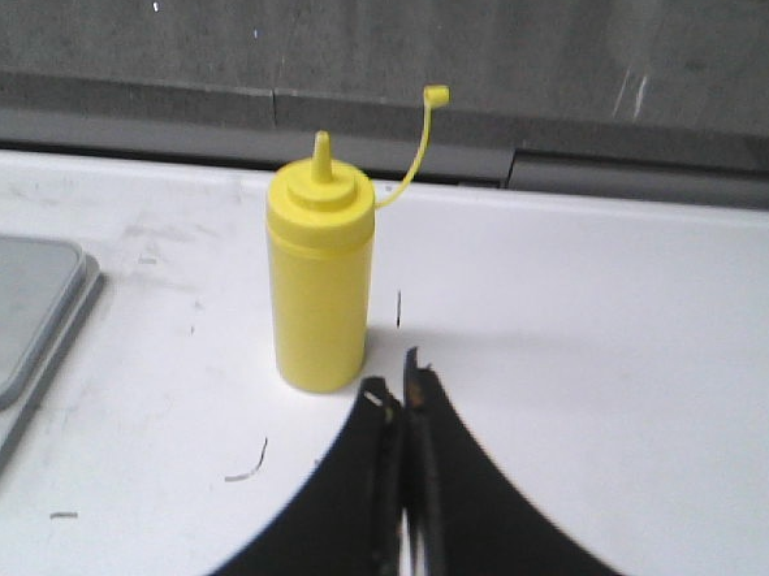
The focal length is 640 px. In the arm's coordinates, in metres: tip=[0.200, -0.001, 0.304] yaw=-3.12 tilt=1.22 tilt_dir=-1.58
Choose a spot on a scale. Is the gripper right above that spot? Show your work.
Scale: pixel (38, 286)
Where the gripper would land: below the picture
Error right in the picture: about -0.239 m
Error up in the picture: about 0.258 m
Picture right, in the arm's axes = (cos(yaw), sin(yaw)) = (cos(-3.12), sin(-3.12)) = (-1.000, -0.022)
Picture up, in the arm's axes = (-sin(yaw), cos(yaw)) = (0.022, -1.000)
Move = error right * picture right + error up * picture up = -0.239 * (-1.000, -0.022) + 0.258 * (0.022, -1.000) = (0.245, -0.253) m
Target = tip + move = (0.200, -0.001) + (0.245, -0.253) = (0.445, -0.254) m
Length of the move = sqrt(0.245^2 + (-0.253)^2) = 0.352 m
Lined up (within 0.02 m)? 0.352 >= 0.02, so no
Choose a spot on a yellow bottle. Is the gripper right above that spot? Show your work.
Yellow bottle: pixel (322, 199)
Where the gripper would land: below the picture
Error right in the picture: about -0.034 m
Error up in the picture: about 0.203 m
Picture right, in the arm's axes = (cos(yaw), sin(yaw)) = (cos(-3.12), sin(-3.12)) = (-1.000, -0.022)
Picture up, in the arm's axes = (-sin(yaw), cos(yaw)) = (0.022, -1.000)
Move = error right * picture right + error up * picture up = -0.034 * (-1.000, -0.022) + 0.203 * (0.022, -1.000) = (0.038, -0.202) m
Target = tip + move = (0.200, -0.001) + (0.038, -0.202) = (0.238, -0.203) m
Length of the move = sqrt(0.038^2 + (-0.202)^2) = 0.206 m
Lined up (within 0.02 m)? 0.206 >= 0.02, so no
